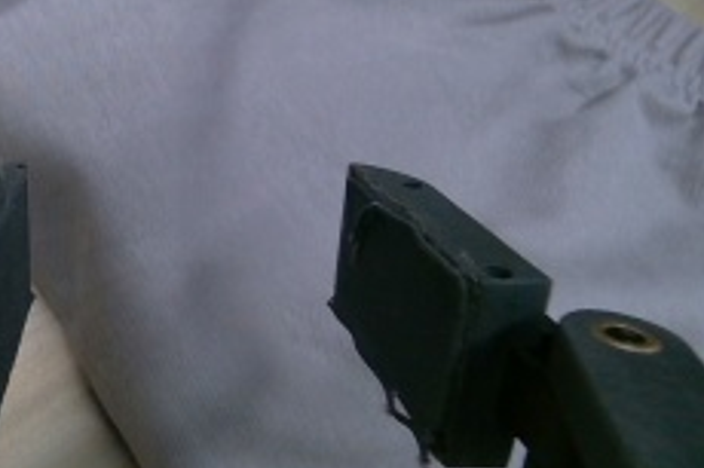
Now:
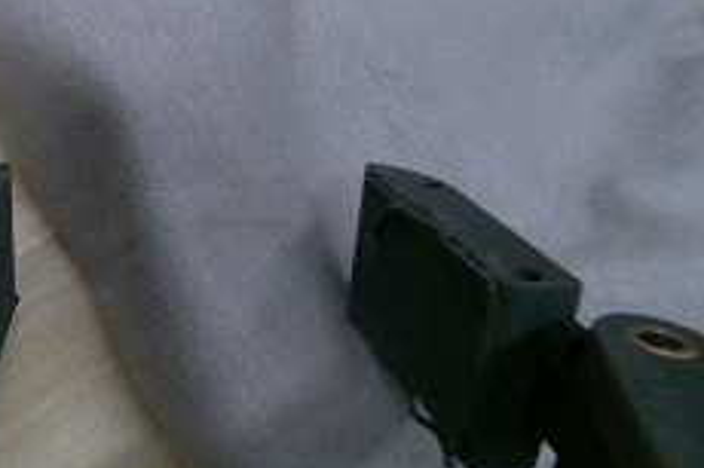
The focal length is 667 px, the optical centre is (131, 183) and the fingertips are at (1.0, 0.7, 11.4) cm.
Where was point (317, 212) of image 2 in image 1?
[251, 257]
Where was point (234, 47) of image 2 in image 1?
[174, 127]
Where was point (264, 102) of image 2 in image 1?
[200, 170]
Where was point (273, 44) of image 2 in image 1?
[207, 122]
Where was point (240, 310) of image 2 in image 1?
[190, 335]
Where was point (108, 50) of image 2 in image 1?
[72, 136]
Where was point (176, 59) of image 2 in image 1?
[126, 140]
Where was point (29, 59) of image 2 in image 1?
[9, 145]
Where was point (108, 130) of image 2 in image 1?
[73, 199]
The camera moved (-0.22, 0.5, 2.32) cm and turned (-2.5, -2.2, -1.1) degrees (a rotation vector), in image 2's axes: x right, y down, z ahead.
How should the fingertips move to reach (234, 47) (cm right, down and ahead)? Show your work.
Same point in image 1: (174, 127)
Lens distortion: small
With the camera's turn undone = (174, 127) rotated by (2.5, 2.2, 1.1) degrees = (201, 98)
Disparity in y = 98 - 47 = 51 px
Pixels from centre = 98 - 183 = -85 px
Depth = (focal length × move down - pixels from centre × move ahead) / disparity = (667 × 0.5 - (-85) × 2.32) / 51 = (333.5 - (-197.2)) / 51 = 530.7 / 51 = 10.4 cm
Right of the camera = (x - centre x) × depth / focal length = (234 - 131) × 10.4 / 667 = 1.6 cm
Down from the camera = (y - centre y) × depth / focal length = (47 - 183) × 10.4 / 667 = -2.1 cm
Offset = (right, down, depth) - fingertips = (1.6, -2.1, 10.4) - (1.0, 0.7, 11.4) = (0.6, -2.8, -1.0) cm
Would closing now pinch that exact spot? no
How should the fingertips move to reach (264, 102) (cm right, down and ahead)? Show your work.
Same point in image 1: (200, 170)
Lens distortion: small
With the camera's turn undone = (200, 170) rotated by (2.5, 2.2, 1.1) degrees = (227, 142)
Disparity in y = 142 - 102 = 40 px
Pixels from centre = 142 - 183 = -41 px
Depth = (focal length × move down - pixels from centre × move ahead) / disparity = (667 × 0.5 - (-41) × 2.32) / 40 = (333.5 - (-95.12)) / 40 = 428.62 / 40 = 10.7 cm
Right of the camera = (x - centre x) × depth / focal length = (264 - 131) × 10.7 / 667 = 2.1 cm
Down from the camera = (y - centre y) × depth / focal length = (102 - 183) × 10.7 / 667 = -1.3 cm
Offset = (right, down, depth) - fingertips = (2.1, -1.3, 10.7) - (1.0, 0.7, 11.4) = (1.1, -2.0, -0.7) cm
Would closing now pinch that exact spot? no
